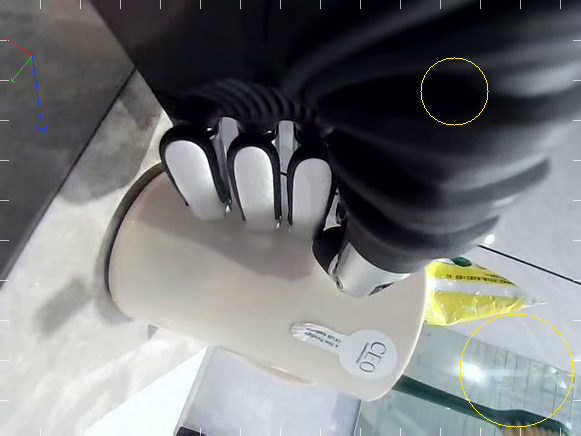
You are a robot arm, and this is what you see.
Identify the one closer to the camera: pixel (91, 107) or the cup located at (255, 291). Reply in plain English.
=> Pixel (91, 107) is nearer the lens.
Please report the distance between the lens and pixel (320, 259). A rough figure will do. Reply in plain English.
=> That's 113 mm.
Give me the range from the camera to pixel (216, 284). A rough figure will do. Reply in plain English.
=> It's roughly 133 mm from the lens.
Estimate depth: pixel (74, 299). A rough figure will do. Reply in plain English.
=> It's 131 mm away.
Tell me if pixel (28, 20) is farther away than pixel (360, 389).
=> no
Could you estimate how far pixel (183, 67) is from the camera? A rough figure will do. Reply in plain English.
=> That's 67 mm.
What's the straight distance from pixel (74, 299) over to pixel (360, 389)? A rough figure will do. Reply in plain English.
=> roughly 146 mm
